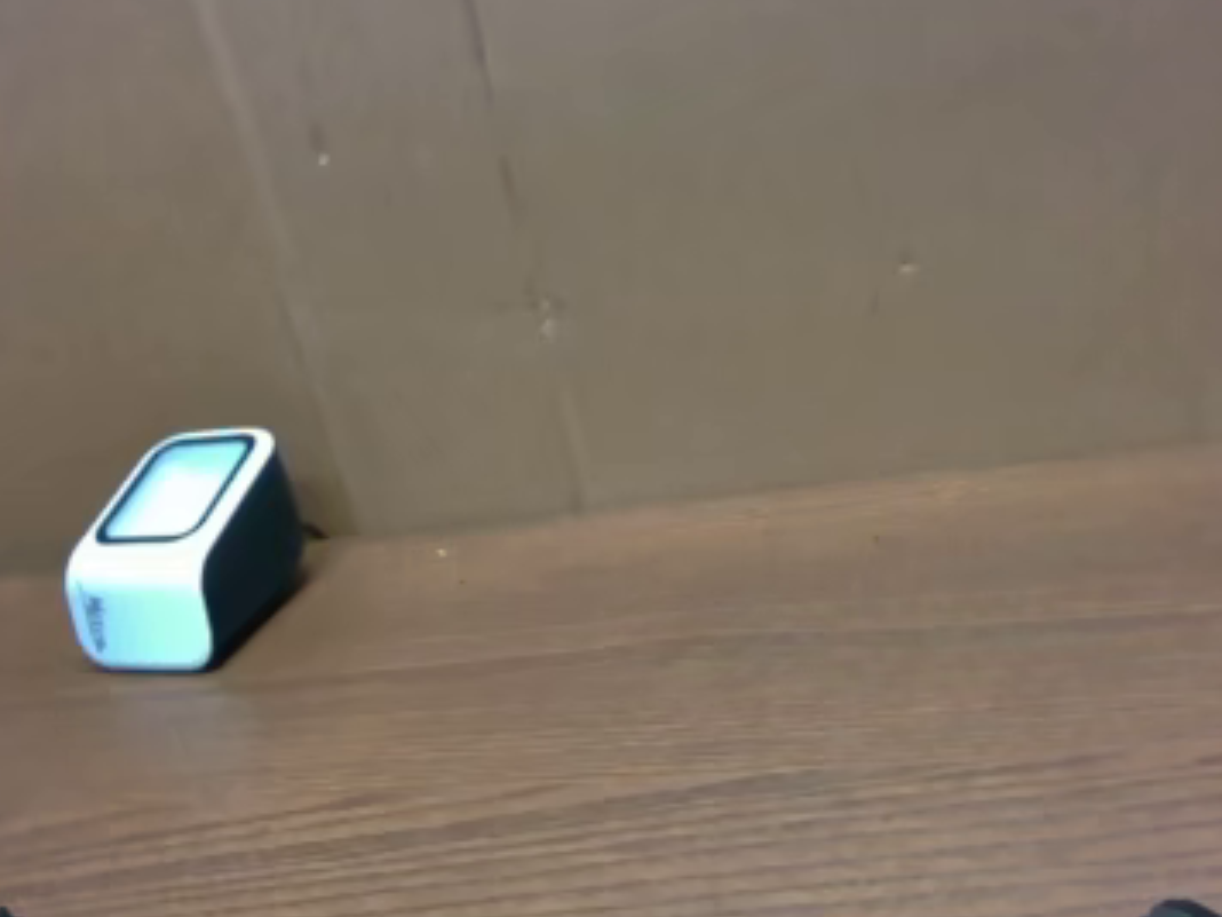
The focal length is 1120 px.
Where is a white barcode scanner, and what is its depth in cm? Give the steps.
Position in the image: (180, 571)
Opposite edges: (88, 655), (280, 463)
Size in the image = √((280 - 88)² + (655 - 463)²) = 272 px
Actual size ≈ 14.1 cm
Distance = focal length · actual size / size in the image = 1120 · 14.1 / 272 = 58.1 cm
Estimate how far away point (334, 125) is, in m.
0.591
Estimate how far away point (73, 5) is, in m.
0.588
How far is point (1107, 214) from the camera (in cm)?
53.9
